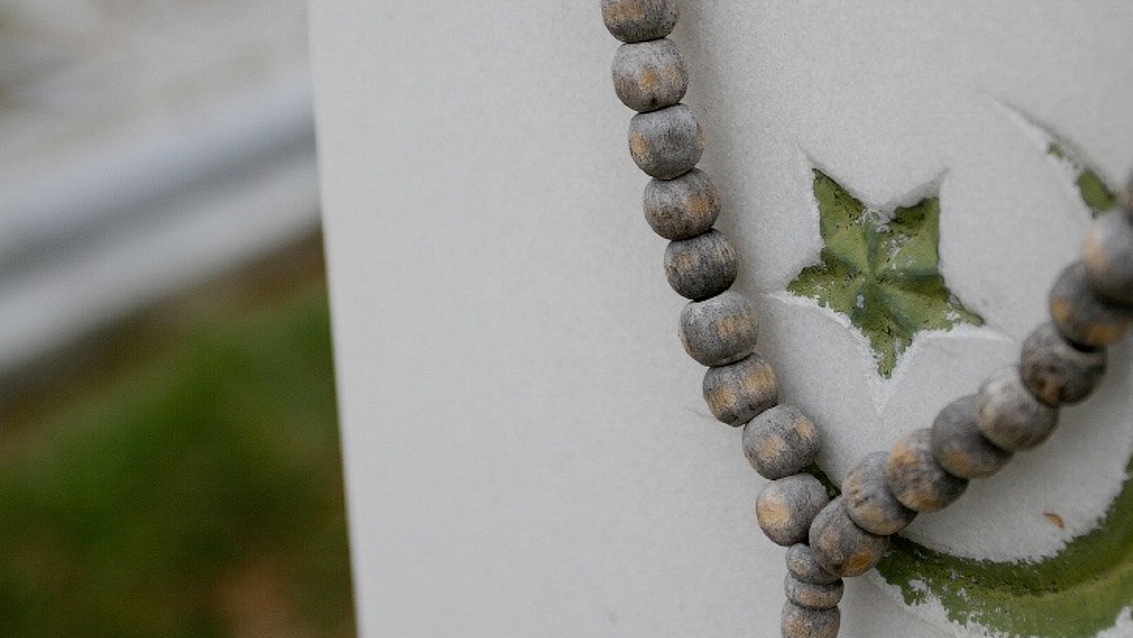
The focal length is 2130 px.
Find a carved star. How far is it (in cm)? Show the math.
Pixel: (881, 272)
Edge pixels: (814, 172), (928, 329)
Span in the image = sqrt((928 - 814)**2 + (329 - 172)**2) = 194 px
Real span ~ 2.7 cm
Distance = focal length * real span / span in the image = 2130 * 2.7 / 194 = 29.6 cm
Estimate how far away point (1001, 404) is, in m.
0.27
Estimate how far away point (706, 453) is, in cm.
32.2
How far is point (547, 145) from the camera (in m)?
0.32
